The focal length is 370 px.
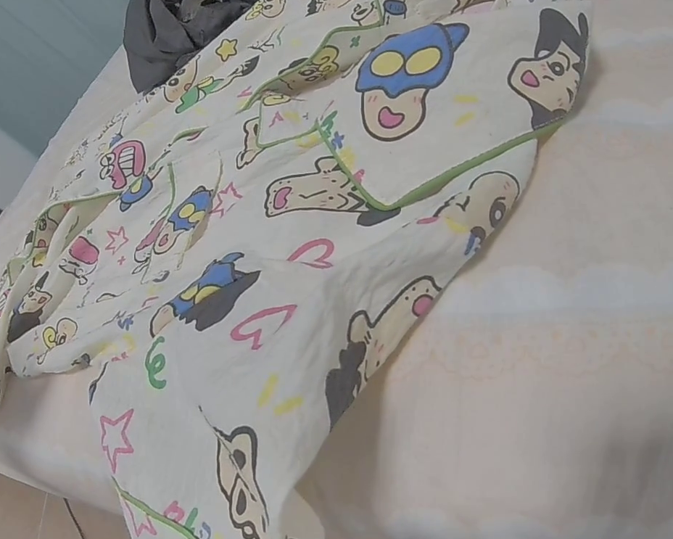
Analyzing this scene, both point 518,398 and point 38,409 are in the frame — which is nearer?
point 518,398

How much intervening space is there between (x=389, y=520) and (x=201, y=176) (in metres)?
0.219

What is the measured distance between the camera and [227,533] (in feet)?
0.305

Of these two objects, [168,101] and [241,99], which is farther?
[168,101]

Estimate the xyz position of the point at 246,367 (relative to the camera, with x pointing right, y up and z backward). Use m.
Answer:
(-0.027, -0.029, -0.107)

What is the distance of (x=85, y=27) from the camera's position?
144.1 centimetres

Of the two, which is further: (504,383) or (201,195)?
(201,195)

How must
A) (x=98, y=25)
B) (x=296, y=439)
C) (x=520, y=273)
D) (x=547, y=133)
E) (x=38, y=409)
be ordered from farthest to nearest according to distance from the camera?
(x=98, y=25) → (x=38, y=409) → (x=547, y=133) → (x=520, y=273) → (x=296, y=439)

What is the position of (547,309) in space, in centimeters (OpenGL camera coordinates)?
(6.6, -1.0, -11.1)

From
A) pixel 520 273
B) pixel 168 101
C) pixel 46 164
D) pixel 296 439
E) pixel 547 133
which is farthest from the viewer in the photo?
pixel 46 164

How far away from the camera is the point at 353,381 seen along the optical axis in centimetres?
10.5

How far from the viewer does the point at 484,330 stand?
0.380 feet

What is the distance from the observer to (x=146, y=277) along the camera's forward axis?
0.200m

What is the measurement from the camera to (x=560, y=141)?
0.140 m

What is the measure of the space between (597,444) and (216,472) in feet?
0.379

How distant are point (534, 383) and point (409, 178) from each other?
0.279 feet

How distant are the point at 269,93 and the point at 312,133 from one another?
0.070 metres

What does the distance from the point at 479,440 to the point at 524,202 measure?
0.084m

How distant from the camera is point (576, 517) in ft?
0.287

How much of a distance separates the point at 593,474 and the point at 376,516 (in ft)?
0.228

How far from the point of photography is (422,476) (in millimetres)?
106

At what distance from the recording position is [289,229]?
157 millimetres

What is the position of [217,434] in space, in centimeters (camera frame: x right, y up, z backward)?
(-3.6, -5.0, -10.4)
